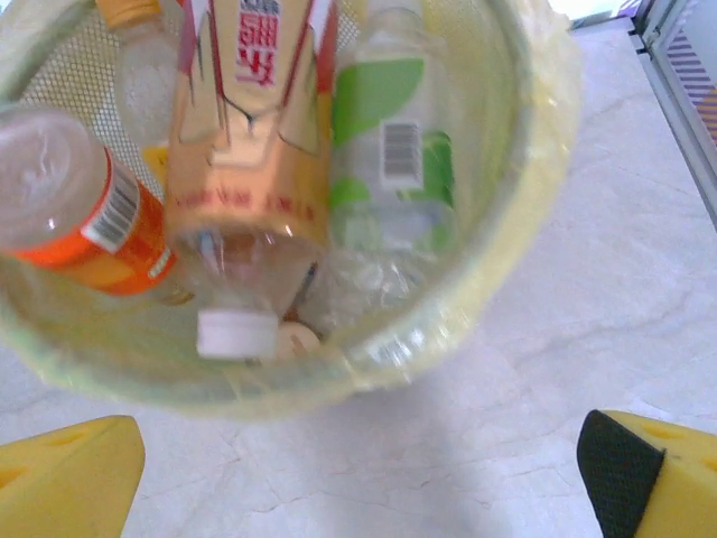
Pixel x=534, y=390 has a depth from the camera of 39 centimetres.
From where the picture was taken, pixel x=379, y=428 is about 40 centimetres away.
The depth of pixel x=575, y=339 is 40 centimetres.
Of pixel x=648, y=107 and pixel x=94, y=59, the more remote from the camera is pixel x=648, y=107.
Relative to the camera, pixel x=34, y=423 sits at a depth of 46 centimetres.
